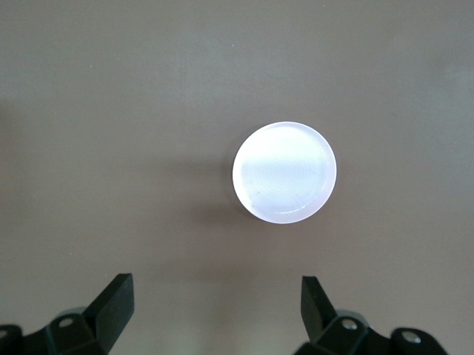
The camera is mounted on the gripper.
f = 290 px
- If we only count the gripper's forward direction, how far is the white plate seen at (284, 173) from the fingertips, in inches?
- Along where the gripper points, the separation between its tips and the white plate seen at (284, 173) is 14.4 inches.
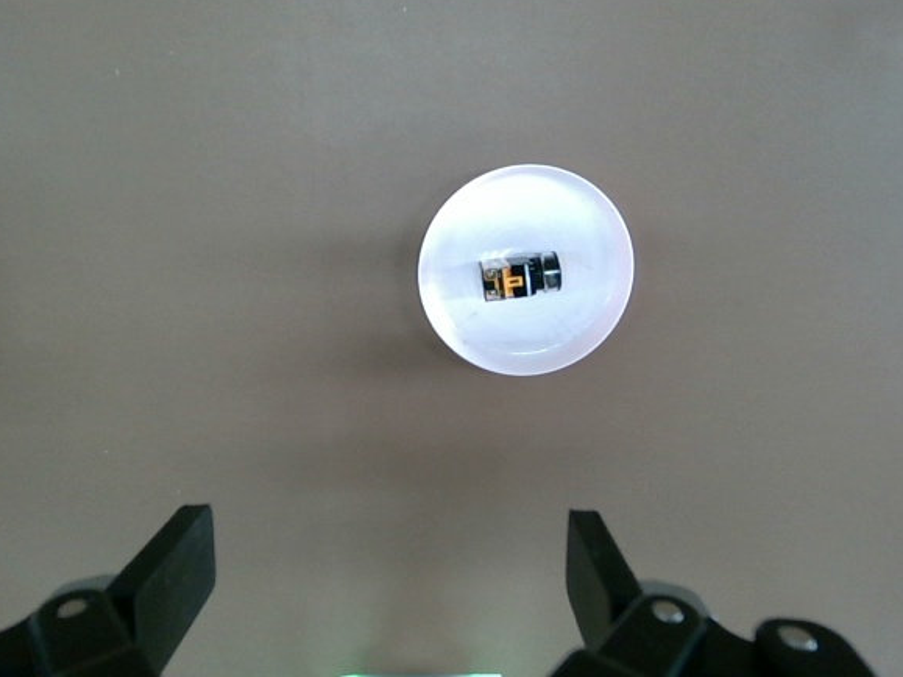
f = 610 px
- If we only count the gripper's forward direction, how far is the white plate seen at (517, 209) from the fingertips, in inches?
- Along where the gripper points, the separation between its tips and the white plate seen at (517, 209) is 14.6 inches.
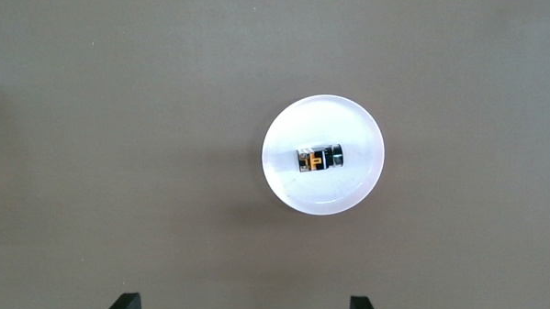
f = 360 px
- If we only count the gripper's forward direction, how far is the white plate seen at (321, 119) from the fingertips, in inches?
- Along where the gripper points, the separation between its tips and the white plate seen at (321, 119) is 15.4 inches.
